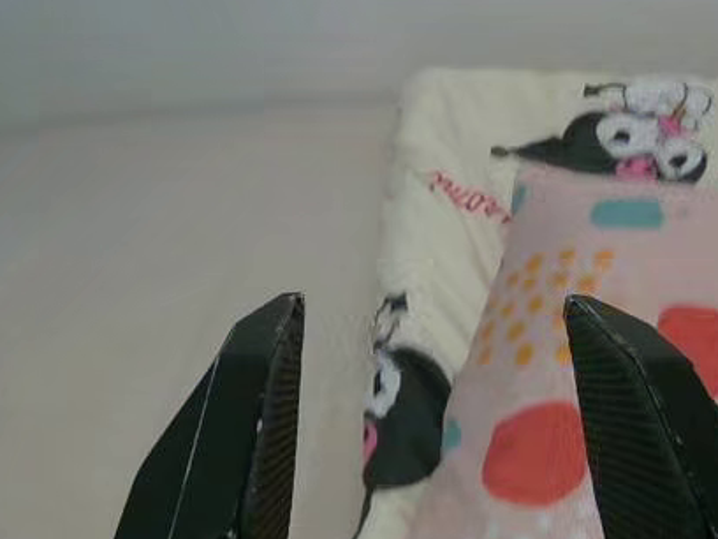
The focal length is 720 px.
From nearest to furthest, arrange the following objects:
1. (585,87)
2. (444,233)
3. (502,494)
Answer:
(502,494) → (444,233) → (585,87)

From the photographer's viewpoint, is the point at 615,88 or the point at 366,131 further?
the point at 366,131

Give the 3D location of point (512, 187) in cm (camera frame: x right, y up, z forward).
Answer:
(15.0, 7.9, 66.8)

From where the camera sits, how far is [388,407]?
52.1cm

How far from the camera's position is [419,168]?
746 mm

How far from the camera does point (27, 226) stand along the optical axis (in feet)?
2.922

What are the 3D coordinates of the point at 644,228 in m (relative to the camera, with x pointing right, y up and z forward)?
(0.192, 0.028, 0.462)

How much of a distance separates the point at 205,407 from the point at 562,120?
77.4cm

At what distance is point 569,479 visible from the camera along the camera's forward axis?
1.151 ft

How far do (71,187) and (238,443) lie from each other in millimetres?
944

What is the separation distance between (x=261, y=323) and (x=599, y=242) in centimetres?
39.3

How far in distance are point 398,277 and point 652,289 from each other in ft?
0.834

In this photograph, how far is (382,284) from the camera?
2.101ft

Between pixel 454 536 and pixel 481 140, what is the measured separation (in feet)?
1.674

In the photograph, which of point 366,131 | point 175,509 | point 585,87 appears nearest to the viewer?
point 175,509

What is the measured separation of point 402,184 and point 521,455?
42.5 cm

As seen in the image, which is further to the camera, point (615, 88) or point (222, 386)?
point (615, 88)

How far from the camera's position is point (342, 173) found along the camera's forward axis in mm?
856

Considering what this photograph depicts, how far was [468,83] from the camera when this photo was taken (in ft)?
2.804

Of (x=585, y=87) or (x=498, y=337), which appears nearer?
(x=498, y=337)

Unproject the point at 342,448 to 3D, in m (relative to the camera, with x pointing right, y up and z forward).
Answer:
(-0.010, -0.135, 0.550)

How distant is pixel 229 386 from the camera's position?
8.6cm

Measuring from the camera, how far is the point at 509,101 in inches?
32.31
